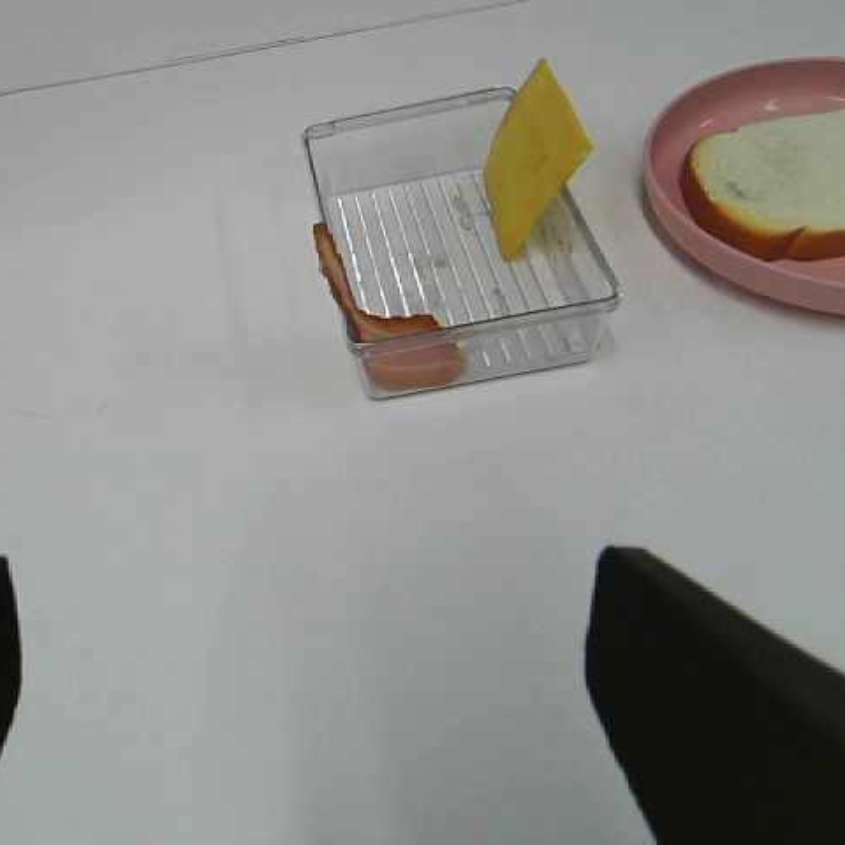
### Which object is more distant from the gripper's fingertips, the plate at pixel x=833, y=280 or the bacon at pixel x=352, y=312?
plate

### The plate at pixel x=833, y=280 needs to end up where the cheese at pixel x=537, y=157 is; how far left/right, up/down and forward/back should it go by the camera's axes? [cm]
left 12.7, up 7.6, forward 5.9

